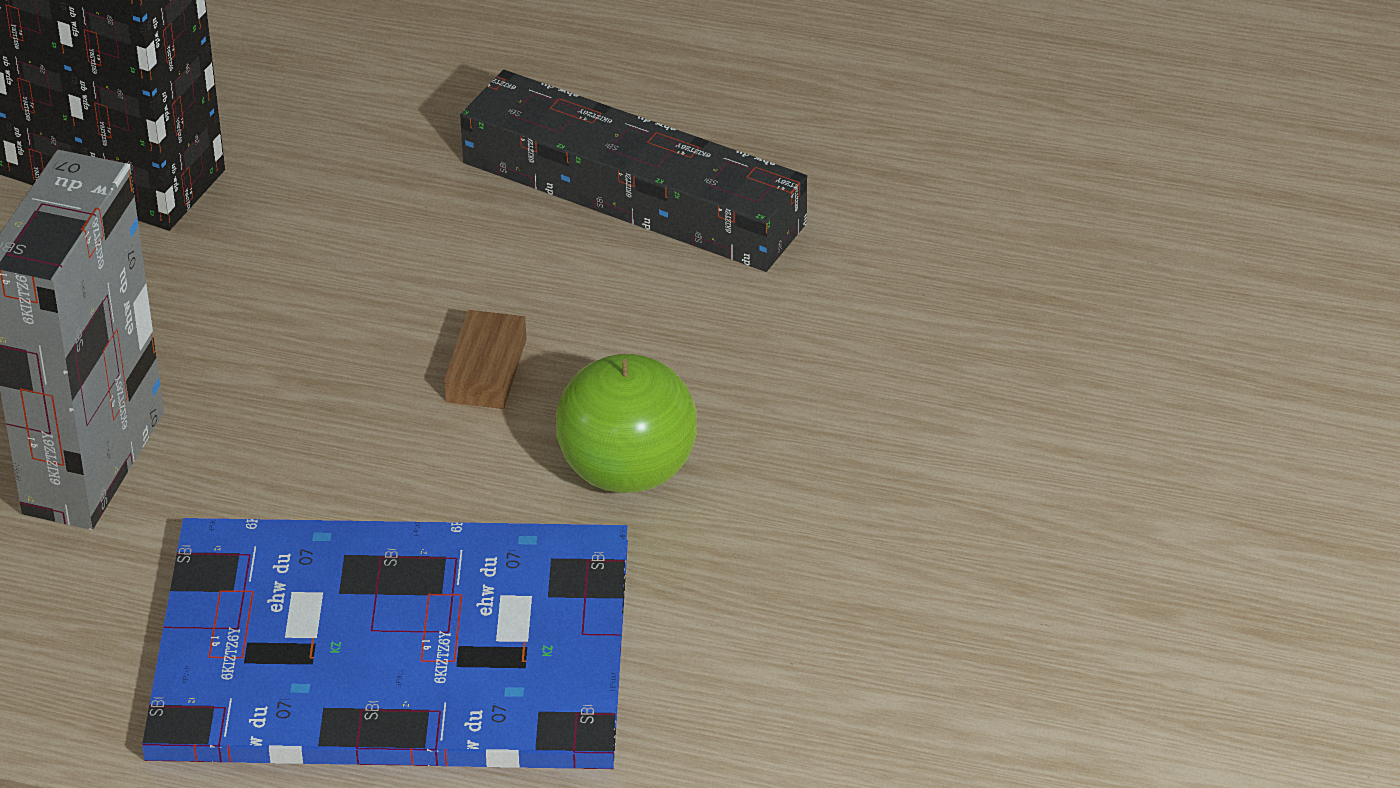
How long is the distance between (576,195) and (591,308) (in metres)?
0.09

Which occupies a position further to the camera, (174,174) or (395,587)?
(174,174)

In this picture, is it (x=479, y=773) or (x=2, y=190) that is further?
(x=2, y=190)

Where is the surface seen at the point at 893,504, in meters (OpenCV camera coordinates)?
(0.100, 0.057, 2.028)

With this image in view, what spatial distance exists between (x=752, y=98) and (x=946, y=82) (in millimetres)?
114

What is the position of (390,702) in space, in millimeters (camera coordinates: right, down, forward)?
(-151, 151, 1913)

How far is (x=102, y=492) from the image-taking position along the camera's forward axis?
2020 mm

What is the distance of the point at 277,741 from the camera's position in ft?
6.22

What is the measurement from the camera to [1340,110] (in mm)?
2264

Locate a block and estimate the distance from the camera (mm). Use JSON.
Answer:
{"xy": [485, 359], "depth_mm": 2088}

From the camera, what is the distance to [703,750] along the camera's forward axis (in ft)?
6.25

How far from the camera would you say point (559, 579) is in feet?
6.48

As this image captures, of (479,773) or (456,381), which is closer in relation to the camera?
(479,773)

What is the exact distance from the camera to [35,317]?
1923 millimetres

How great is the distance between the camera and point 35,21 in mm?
2132

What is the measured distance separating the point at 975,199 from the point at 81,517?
540mm

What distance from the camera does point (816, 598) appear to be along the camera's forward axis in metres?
1.98

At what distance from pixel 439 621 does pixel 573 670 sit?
0.08 meters
